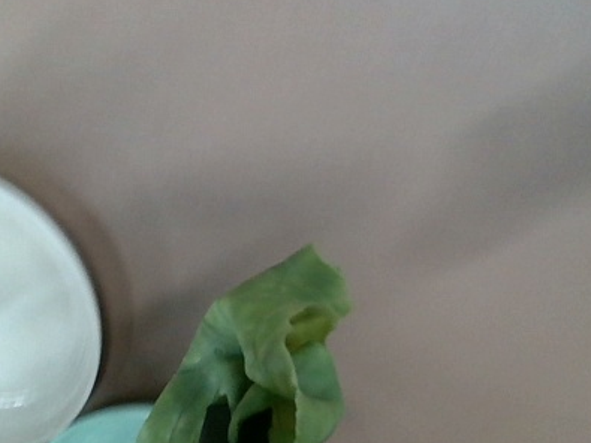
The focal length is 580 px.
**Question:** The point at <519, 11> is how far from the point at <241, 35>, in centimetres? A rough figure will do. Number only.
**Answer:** 14

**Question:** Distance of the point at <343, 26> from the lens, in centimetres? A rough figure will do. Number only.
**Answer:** 30

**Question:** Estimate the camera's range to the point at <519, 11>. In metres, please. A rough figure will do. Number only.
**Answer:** 0.29

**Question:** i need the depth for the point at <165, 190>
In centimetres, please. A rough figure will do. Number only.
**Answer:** 34

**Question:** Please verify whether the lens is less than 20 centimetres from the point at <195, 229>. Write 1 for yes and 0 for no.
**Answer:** 0

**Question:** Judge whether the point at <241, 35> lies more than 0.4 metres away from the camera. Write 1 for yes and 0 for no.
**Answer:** 0

